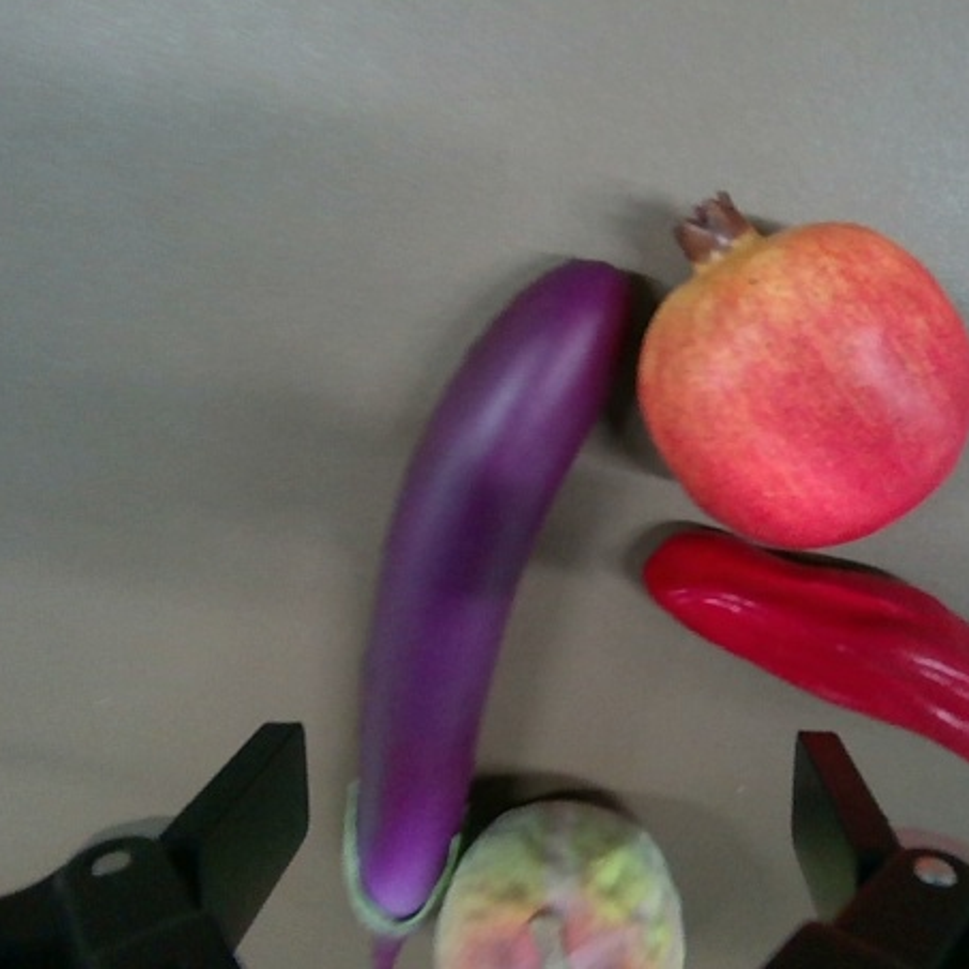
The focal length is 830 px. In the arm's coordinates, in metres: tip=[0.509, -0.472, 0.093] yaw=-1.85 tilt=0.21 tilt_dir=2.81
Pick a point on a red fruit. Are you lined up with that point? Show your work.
Red fruit: at (805, 379)
Going straight down, the gripper lands at: (573, 570)
Gap right in the image ≈ 0.053 m
Gap up in the image ≈ 0.073 m
Image right, in the arm's axes = (cos(yaw), sin(yaw)) = (cos(-1.85), sin(-1.85)) = (-0.276, -0.961)
Image up, in the arm's axes = (-sin(yaw), cos(yaw)) = (0.961, -0.276)
Move = gap right × image right + gap up × image up = 0.053 × (-0.276, -0.961) + 0.073 × (0.961, -0.276) = (0.056, -0.071) m
Target = tip + move = (0.509, -0.472) + (0.056, -0.071) = (0.565, -0.543) m
Length of the move = √(0.056² + (-0.071)²) = 0.090 m
Lined up (within 0.02 m)? 0.090 ≥ 0.02, so no
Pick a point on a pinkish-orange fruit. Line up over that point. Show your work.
Pinkish-orange fruit: at (559, 893)
Going straight down, the gripper lands at: (573, 570)
Gap right in the image ≈ -0.005 m
Gap up in the image ≈ -0.078 m
Image right, in the arm's axes = (cos(yaw), sin(yaw)) = (cos(-1.85), sin(-1.85)) = (-0.276, -0.961)
Image up, in the arm's axes = (-sin(yaw), cos(yaw)) = (0.961, -0.276)
Move = gap right × image right + gap up × image up = -0.005 × (-0.276, -0.961) + (-0.078) × (0.961, -0.276) = (-0.074, 0.026) m
Target = tip + move = (0.509, -0.472) + (-0.074, 0.026) = (0.435, -0.446) m
Length of the move = √((-0.074)² + 0.026²) = 0.078 m
Lined up before the move (within 0.02 m)? 0.078 ≥ 0.02, so no
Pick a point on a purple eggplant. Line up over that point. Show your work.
Purple eggplant: at (473, 585)
Going straight down, the gripper lands at: (573, 570)
Gap right in the image ≈ -0.025 m
Gap up in the image ≈ 0.012 m
Image right, in the arm's axes = (cos(yaw), sin(yaw)) = (cos(-1.85), sin(-1.85)) = (-0.276, -0.961)
Image up, in the arm's axes = (-sin(yaw), cos(yaw)) = (0.961, -0.276)
Move = gap right × image right + gap up × image up = -0.025 × (-0.276, -0.961) + 0.012 × (0.961, -0.276) = (0.018, 0.021) m
Target = tip + move = (0.509, -0.472) + (0.018, 0.021) = (0.527, -0.451) m
Length of the move = √(0.018² + 0.021²) = 0.028 m
Lined up before the move (within 0.02 m)? 0.028 ≥ 0.02, so no
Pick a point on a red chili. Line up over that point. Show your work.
Red chili: at (865, 653)
Going straight down, the gripper lands at: (573, 570)
Gap right in the image ≈ 0.082 m
Gap up in the image ≈ -0.012 m
Image right, in the arm's axes = (cos(yaw), sin(yaw)) = (cos(-1.85), sin(-1.85)) = (-0.276, -0.961)
Image up, in the arm's axes = (-sin(yaw), cos(yaw)) = (0.961, -0.276)
Move = gap right × image right + gap up × image up = 0.082 × (-0.276, -0.961) + (-0.012) × (0.961, -0.276) = (-0.034, -0.075) m
Target = tip + move = (0.509, -0.472) + (-0.034, -0.075) = (0.475, -0.547) m
Length of the move = √((-0.034)² + (-0.075)²) = 0.082 m
Lined up before the move (within 0.02 m)? 0.082 ≥ 0.02, so no
